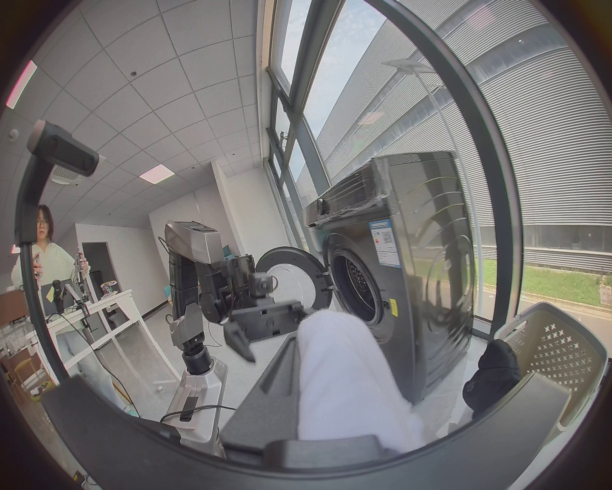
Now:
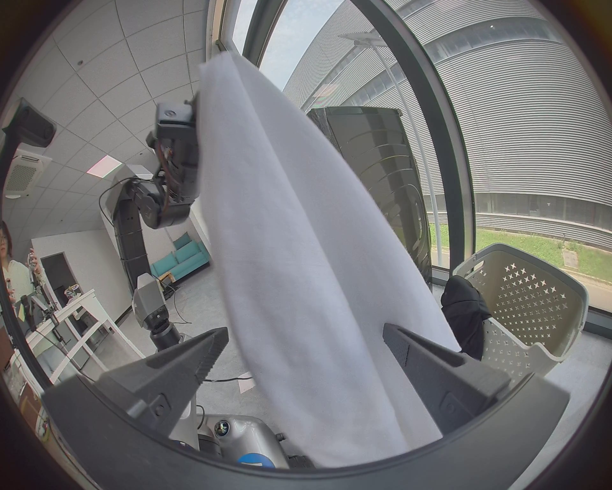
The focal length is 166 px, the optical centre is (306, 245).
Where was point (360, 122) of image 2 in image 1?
[418, 172]
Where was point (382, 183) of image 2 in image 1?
[436, 237]
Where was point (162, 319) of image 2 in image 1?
[198, 342]
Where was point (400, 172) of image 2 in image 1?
[452, 224]
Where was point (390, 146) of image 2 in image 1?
[445, 195]
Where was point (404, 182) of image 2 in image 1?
[456, 234]
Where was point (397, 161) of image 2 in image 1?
[450, 211]
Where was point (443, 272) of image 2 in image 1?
[485, 323]
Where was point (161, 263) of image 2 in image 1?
hidden
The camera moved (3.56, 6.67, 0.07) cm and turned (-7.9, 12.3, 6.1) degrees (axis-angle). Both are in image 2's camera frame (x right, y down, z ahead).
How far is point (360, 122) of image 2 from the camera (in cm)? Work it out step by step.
Match in image 1: (418, 172)
Lens distortion: too large to triangulate
Depth ~ 36.1 cm
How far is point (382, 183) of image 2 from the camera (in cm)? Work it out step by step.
Match in image 1: (436, 237)
Lens distortion: too large to triangulate
Depth ~ 42.3 cm
